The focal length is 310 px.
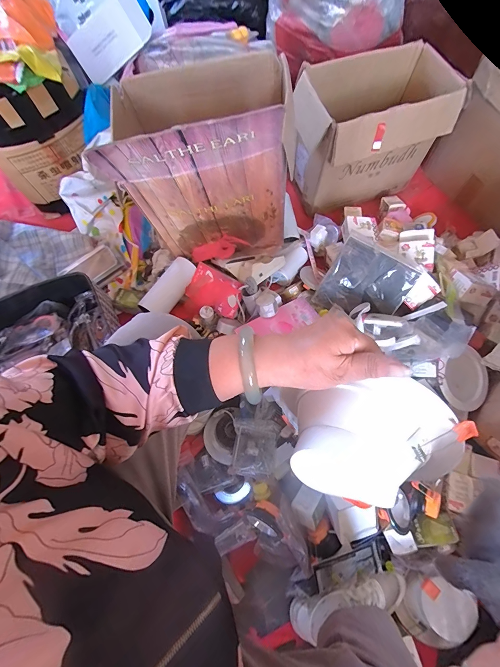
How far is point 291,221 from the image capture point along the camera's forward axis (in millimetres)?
898

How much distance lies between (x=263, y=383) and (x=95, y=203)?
92.0cm

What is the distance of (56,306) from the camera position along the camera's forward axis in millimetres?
790

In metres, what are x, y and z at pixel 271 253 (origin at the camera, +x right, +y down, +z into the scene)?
(0.062, -0.230, 0.896)

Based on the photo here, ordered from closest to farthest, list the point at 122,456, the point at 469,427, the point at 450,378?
1. the point at 469,427
2. the point at 122,456
3. the point at 450,378

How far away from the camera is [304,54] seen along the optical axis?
3.347ft

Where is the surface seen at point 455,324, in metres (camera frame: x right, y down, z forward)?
(0.458, -0.020, 0.696)

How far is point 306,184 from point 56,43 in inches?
31.25

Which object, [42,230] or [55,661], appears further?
[42,230]

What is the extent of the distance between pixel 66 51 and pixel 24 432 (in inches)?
44.58

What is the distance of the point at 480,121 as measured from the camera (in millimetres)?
824

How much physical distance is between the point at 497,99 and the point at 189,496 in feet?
3.879

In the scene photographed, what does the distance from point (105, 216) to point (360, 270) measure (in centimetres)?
75.9

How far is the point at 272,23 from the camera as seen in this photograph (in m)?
1.012

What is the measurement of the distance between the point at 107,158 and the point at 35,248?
693 millimetres

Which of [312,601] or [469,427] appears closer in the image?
[469,427]

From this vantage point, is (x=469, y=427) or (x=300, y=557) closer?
(x=469, y=427)

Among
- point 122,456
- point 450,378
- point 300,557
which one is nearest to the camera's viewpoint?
point 122,456

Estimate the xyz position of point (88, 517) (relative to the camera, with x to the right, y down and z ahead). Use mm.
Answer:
(-123, 141, 239)

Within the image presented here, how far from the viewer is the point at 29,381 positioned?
0.857 ft

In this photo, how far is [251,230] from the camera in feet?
2.534

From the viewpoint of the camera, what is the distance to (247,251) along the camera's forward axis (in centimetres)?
87.3

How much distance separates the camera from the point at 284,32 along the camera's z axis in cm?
100.3
